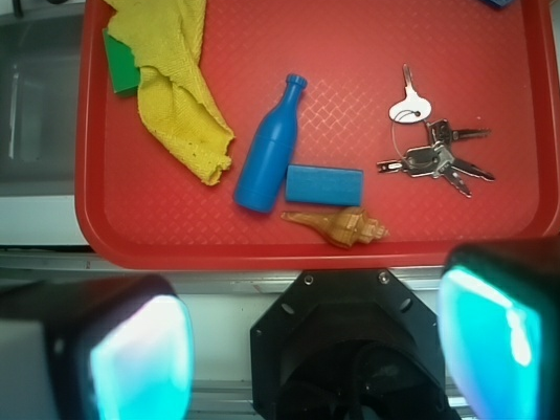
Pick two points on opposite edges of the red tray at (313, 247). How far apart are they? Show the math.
Actual size ≈ 40.6 cm
Edges: (79, 99), (558, 88)
Apparent size = √((558 - 79)² + (99 - 88)²) = 479 px
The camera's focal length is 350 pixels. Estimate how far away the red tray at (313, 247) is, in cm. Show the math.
Distance from the camera = focal length · actual size / apparent size = 350 · 40.6 / 479 = 29.7 cm
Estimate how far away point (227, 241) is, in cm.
28.2
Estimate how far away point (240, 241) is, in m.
0.28
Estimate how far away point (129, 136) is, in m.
0.29
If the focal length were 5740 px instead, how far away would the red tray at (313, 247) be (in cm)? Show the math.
Distance from the camera = focal length · actual size / apparent size = 5740 · 40.6 / 479 = 486.5 cm
